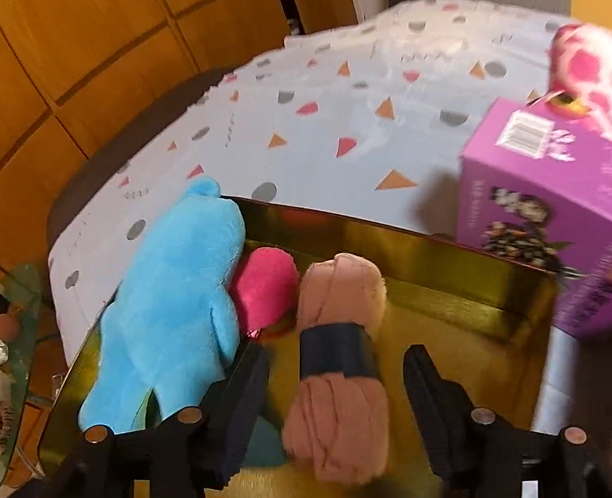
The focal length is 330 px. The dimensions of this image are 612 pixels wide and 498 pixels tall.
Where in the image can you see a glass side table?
(23,341)

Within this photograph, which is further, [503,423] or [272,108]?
[272,108]

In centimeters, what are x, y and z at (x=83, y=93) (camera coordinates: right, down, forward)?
(-56.2, -39.0, 61.7)

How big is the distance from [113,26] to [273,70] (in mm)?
509

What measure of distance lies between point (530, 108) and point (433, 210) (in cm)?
11.8

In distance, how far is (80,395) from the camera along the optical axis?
0.207m

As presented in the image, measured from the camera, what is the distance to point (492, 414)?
0.067 metres

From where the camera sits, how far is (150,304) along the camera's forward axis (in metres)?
0.172

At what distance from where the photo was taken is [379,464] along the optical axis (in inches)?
5.04

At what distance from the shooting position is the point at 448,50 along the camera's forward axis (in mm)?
376

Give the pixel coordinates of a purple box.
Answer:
(578,215)

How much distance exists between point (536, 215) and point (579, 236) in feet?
0.072

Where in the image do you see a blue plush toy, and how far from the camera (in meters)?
(171, 314), 0.169 meters

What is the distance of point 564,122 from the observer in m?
0.117

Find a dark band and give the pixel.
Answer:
(340, 367)

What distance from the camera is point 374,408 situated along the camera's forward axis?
0.463 feet

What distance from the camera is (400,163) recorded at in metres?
0.278

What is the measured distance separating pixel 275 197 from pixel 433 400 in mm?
256

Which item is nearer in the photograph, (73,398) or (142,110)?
(73,398)

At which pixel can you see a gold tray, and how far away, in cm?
(454, 314), 18.4 cm

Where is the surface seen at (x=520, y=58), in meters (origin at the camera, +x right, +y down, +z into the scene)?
(0.288, -0.272, 0.329)

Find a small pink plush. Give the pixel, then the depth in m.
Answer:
[265, 288], 0.218 m

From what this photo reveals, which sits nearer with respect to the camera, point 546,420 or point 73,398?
point 546,420
